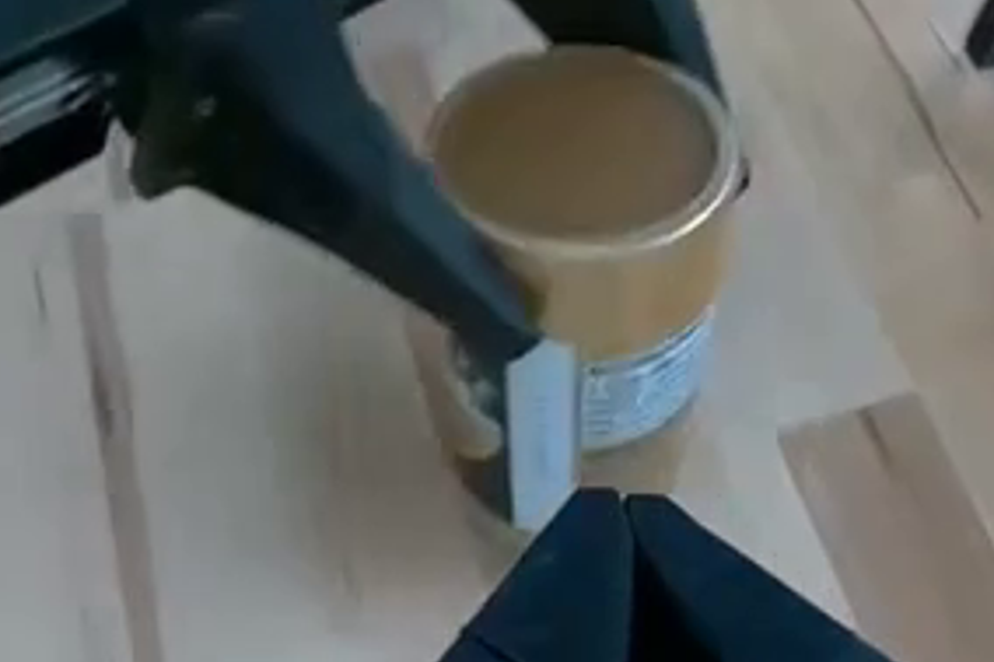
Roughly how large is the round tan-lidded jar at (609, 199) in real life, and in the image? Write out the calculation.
Real size ≈ 7.1 cm
Endpoints: (531, 54), (699, 365)
Apparent size = √((699 - 531)² + (365 - 54)²) = 353 px
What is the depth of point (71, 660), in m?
0.28
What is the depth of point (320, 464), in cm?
30.3
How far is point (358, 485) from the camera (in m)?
0.30
